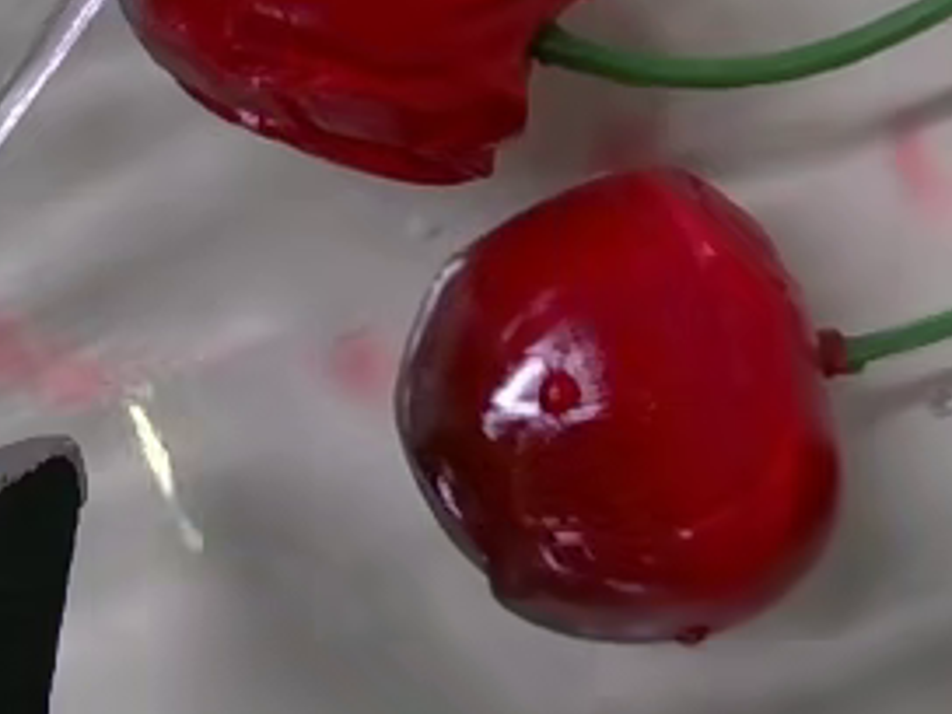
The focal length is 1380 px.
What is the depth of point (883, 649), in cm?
11.1
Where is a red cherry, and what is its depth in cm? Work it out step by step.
Pixel: (610, 393)
Edge pixels: (521, 214), (726, 624)
Apparent span = sqrt((726 - 521)^2 + (624 - 214)^2) = 458 px
True span ≈ 3.3 cm
Distance from the camera = focal length * true span / apparent span = 1380 * 3.3 / 458 = 9.9 cm
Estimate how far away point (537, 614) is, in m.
0.101
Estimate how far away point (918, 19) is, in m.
0.106
